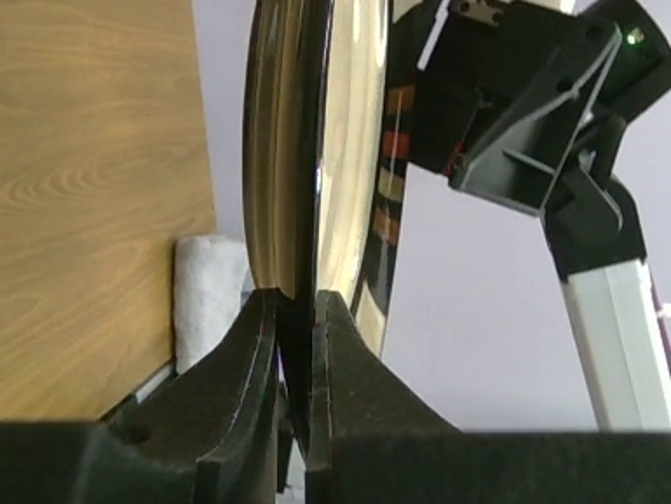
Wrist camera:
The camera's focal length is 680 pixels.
So which is further, the spot at pixel [112, 171] or the spot at pixel [142, 426]? Answer in a sentence.
=> Of the spot at pixel [112, 171] and the spot at pixel [142, 426], the one sitting further away is the spot at pixel [112, 171].
I need to know which is nearer the camera, the spot at pixel [152, 274] or the spot at pixel [647, 49]. Answer in a sentence.
=> Comparing how far the spot at pixel [152, 274] and the spot at pixel [647, 49] are from the camera, the nearer is the spot at pixel [647, 49].
Between the spot at pixel [576, 114] and the spot at pixel [399, 358], how much farther out is the latter in centimeters? Answer in a sentence.
=> The spot at pixel [399, 358] sits deeper in the scene than the spot at pixel [576, 114], by 54.5 cm.
Estimate depth: the spot at pixel [232, 220]. Measure in centimeters. Answer in a sentence.
=> Measured from the camera, the spot at pixel [232, 220] is 84.2 cm away.
